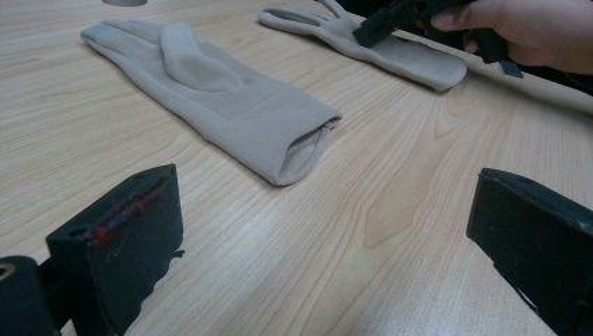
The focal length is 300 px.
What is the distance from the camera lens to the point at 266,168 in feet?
0.58

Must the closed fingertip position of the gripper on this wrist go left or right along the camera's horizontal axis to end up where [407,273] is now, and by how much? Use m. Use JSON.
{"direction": "right", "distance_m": 0.042}

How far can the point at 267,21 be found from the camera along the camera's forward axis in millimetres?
362

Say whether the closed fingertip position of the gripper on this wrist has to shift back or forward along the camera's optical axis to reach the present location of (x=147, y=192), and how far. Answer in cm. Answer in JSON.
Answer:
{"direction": "back", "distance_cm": 4.4}

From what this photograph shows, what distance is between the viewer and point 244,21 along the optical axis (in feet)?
1.21

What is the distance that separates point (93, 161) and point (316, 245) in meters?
0.13

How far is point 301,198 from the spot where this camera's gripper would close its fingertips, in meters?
0.06

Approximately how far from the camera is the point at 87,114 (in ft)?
0.65

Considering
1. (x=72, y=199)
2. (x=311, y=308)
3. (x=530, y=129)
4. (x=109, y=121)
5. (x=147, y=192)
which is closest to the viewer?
(x=147, y=192)

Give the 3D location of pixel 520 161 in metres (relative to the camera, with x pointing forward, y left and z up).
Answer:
(0.226, -0.168, 0.005)

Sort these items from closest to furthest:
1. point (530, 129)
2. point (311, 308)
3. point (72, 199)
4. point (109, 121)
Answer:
point (311, 308) → point (72, 199) → point (109, 121) → point (530, 129)

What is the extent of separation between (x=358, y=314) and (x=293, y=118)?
0.14 metres

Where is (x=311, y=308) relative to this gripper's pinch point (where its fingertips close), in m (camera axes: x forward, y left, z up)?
(0.009, 0.004, -0.049)

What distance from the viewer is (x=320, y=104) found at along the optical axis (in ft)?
0.78

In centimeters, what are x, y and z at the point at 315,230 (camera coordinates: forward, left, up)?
(15.2, -0.9, -3.1)

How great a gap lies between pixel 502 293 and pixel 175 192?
0.15 meters

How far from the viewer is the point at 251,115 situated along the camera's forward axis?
221 mm

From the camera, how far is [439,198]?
182 mm

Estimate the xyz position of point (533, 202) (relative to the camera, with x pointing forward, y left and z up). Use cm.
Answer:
(6.9, -5.4, -0.8)

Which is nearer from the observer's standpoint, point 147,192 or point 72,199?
point 147,192

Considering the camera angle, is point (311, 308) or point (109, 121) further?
point (109, 121)

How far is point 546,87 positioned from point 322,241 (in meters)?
0.36

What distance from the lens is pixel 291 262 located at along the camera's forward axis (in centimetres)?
13.7

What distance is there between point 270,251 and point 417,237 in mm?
77

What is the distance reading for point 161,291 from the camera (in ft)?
0.39

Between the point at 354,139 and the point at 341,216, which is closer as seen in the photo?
the point at 341,216

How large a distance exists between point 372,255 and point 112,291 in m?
0.12
